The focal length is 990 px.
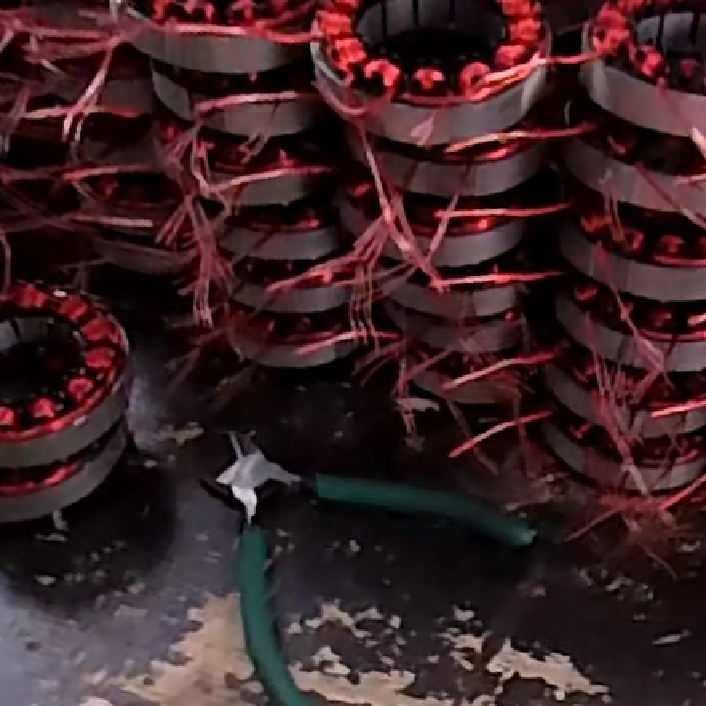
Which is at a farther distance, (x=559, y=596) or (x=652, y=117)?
(x=559, y=596)

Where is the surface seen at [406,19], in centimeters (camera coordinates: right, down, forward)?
(2.2, -13.0, 39.9)

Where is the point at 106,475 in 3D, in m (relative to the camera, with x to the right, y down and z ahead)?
(-0.110, 0.055, 0.454)

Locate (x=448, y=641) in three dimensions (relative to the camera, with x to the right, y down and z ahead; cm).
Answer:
(3.9, 11.7, 39.4)

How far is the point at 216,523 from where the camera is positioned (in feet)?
1.45

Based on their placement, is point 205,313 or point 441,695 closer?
point 441,695

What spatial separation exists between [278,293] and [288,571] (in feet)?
0.43

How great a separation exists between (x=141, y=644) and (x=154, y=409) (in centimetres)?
13.2

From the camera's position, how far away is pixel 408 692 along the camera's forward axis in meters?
0.38

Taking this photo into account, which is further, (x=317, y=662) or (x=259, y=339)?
(x=259, y=339)

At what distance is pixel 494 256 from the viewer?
41.3cm

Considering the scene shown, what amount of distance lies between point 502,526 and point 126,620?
0.535ft

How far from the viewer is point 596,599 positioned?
1.315 ft

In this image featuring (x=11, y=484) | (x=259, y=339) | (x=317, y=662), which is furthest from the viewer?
(x=259, y=339)

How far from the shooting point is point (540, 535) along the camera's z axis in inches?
16.75

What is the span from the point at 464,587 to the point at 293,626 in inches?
2.90

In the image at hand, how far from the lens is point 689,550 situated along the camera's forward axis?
1.370 feet

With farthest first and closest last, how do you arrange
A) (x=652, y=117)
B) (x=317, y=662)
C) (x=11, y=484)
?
(x=11, y=484), (x=317, y=662), (x=652, y=117)

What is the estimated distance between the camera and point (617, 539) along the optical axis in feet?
1.38

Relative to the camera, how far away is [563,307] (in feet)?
1.37

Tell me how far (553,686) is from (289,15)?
0.28 metres

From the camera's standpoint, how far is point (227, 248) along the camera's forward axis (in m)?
0.45

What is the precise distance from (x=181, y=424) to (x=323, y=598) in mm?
123
